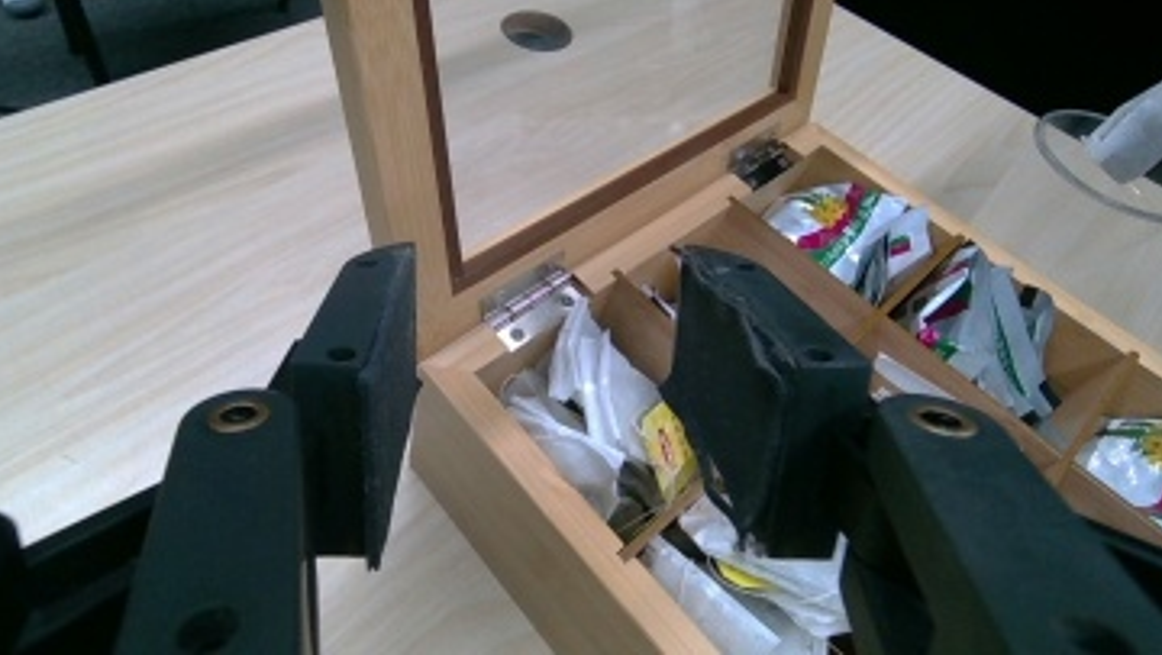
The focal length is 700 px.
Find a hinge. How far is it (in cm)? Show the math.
Pixel: (527, 308)
Edges: (521, 281), (549, 328)
Size in pixels = √((549 − 521)² + (328 − 281)²) = 55 px
Real size ≈ 1.8 cm
Depth = focal length × real size ÷ size in pixels = 700 × 1.8 ÷ 55 = 22.9 cm
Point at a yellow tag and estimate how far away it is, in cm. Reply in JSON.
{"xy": [679, 475], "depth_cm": 22.1}
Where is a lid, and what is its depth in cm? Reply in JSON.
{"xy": [563, 79], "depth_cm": 22.3}
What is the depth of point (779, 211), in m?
0.309
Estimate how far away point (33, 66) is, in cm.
131.7
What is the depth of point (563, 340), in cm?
23.0
